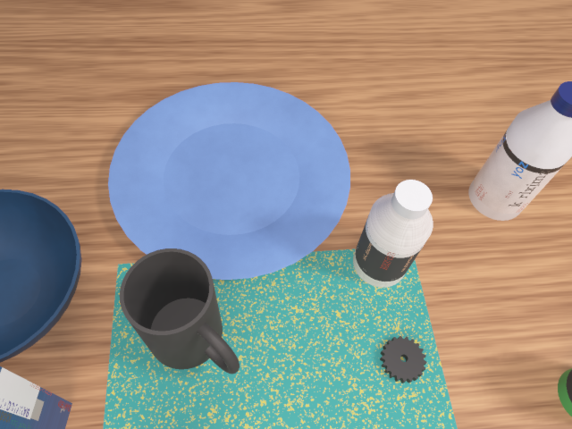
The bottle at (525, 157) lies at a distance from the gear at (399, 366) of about 225 mm.
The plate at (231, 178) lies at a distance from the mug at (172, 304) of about 155 mm.
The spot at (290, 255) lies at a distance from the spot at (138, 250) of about 156 mm.
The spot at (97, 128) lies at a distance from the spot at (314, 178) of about 264 mm.
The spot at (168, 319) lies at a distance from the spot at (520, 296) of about 349 mm.
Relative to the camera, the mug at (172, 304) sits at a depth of 460 mm.
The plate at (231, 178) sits 537 mm from the camera.
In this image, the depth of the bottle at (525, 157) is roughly 446 mm.
